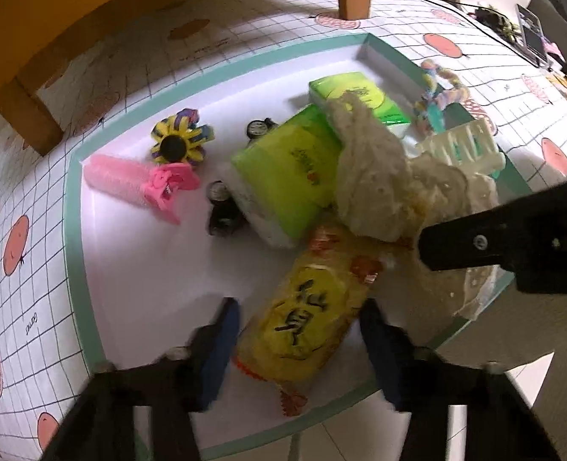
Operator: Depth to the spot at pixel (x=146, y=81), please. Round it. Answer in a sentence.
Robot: The spot at pixel (x=146, y=81) appears at a camera distance of 23 centimetres.
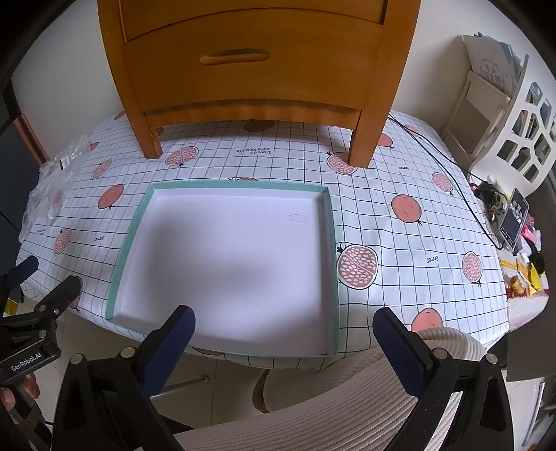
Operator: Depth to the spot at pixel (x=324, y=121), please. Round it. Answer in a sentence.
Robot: The spot at pixel (x=324, y=121) appears at a camera distance of 32 centimetres.
